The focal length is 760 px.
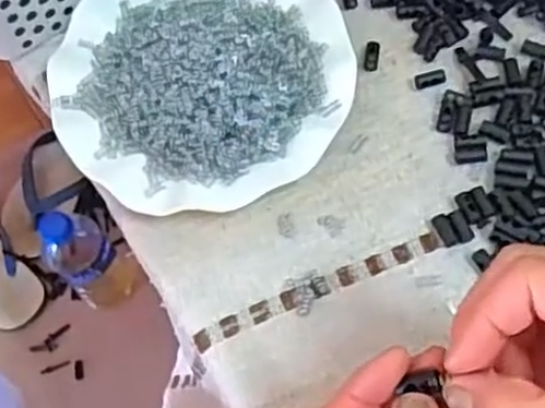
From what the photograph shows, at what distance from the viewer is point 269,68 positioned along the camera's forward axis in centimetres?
43.8

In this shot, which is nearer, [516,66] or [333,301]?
[333,301]

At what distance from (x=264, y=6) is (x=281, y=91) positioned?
8.0 cm

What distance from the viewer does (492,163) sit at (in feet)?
1.483

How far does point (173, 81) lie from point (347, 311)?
6.51 inches

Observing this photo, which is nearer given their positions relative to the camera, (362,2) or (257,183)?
(257,183)

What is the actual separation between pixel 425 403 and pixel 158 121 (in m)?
0.229

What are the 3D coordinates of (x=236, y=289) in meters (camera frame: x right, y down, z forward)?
(-0.020, 0.048, 0.432)

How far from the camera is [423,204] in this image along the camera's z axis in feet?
1.473

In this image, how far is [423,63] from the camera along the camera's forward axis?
486mm

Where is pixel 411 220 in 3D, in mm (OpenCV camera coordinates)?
(80, 10, 446)

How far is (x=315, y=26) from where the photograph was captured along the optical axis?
0.479 meters

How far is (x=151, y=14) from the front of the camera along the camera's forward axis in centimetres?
48.4

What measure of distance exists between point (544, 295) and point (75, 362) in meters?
0.743

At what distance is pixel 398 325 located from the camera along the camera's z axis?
42.0 centimetres

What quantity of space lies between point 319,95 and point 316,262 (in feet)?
0.331

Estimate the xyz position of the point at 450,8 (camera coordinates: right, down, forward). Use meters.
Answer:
(0.115, -0.127, 0.492)

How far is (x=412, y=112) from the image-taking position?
1.554 ft

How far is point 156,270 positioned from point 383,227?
0.437 ft

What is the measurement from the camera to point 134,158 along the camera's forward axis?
0.452 m
